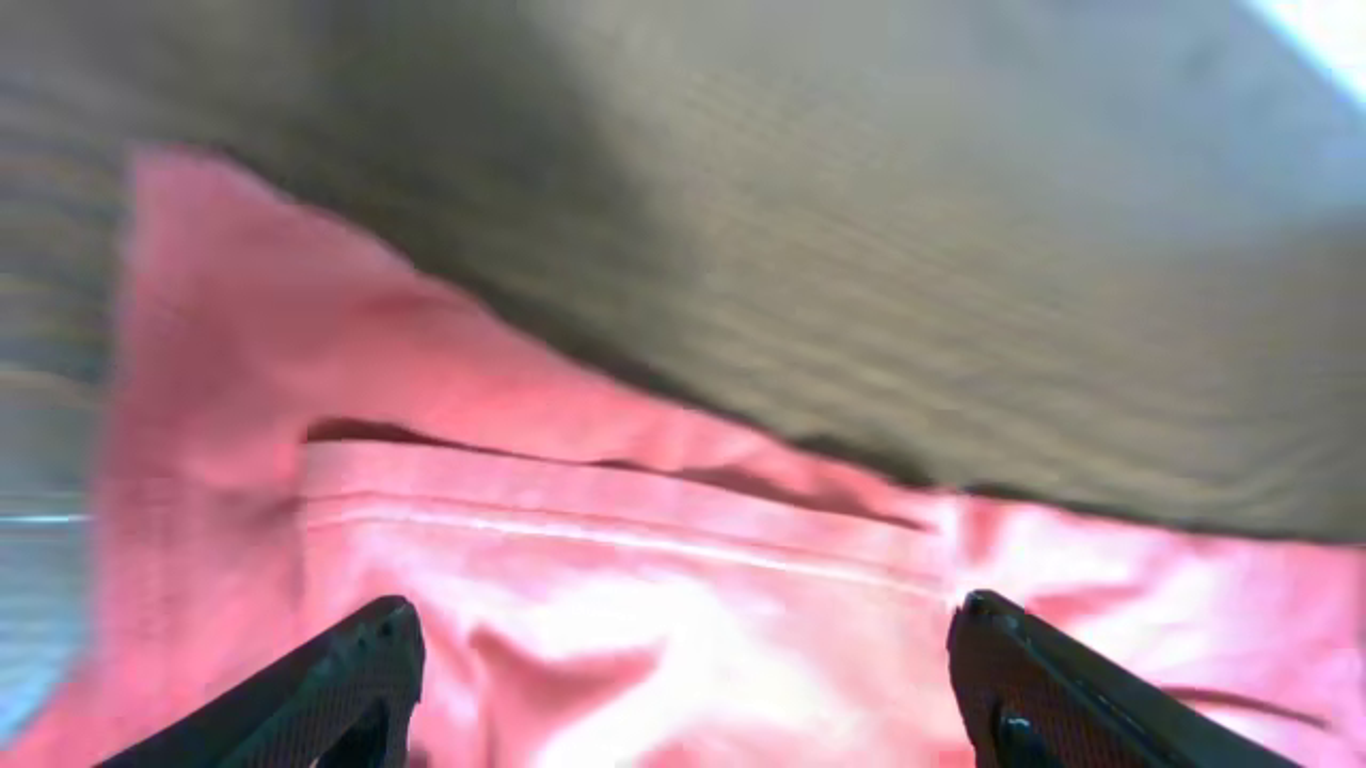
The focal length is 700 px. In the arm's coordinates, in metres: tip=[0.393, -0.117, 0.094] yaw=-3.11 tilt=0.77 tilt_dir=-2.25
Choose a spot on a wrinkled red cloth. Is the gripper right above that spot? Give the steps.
Wrinkled red cloth: pixel (686, 587)
Spot straight below the gripper: (484, 548)
Error right in the picture ~ 0.055 m
Error up in the picture ~ -0.014 m
Picture right, in the arm's axes = (cos(yaw), sin(yaw)) = (cos(-3.11), sin(-3.11)) = (-1.000, -0.032)
Picture up, in the arm's axes = (-sin(yaw), cos(yaw)) = (0.032, -1.000)
Move = error right * picture right + error up * picture up = 0.055 * (-1.000, -0.032) + (-0.014) * (0.032, -1.000) = (-0.055, 0.012) m
New position = tip + move = (0.393, -0.117) + (-0.055, 0.012) = (0.338, -0.105) m
Length of the move = sqrt((-0.055)**2 + 0.012**2) = 0.056 m
Lined up (within 0.02 m)? 0.056 >= 0.02, so no
